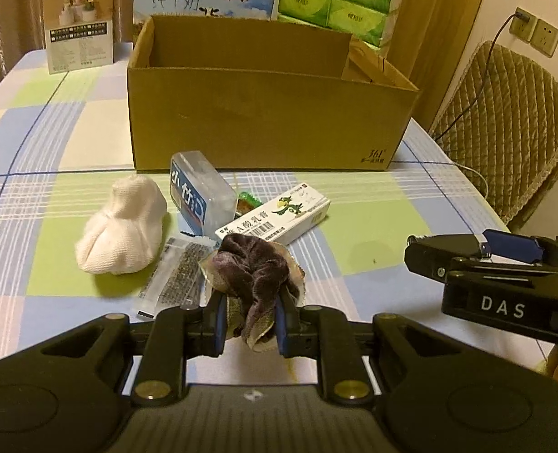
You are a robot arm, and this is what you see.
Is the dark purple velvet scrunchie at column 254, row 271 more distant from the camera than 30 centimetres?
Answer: Nope.
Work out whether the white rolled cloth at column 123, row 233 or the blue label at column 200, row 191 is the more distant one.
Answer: The blue label.
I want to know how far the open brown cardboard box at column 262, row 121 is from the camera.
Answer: Approx. 34.3 centimetres.
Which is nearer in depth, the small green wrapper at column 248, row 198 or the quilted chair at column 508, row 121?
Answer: The small green wrapper.
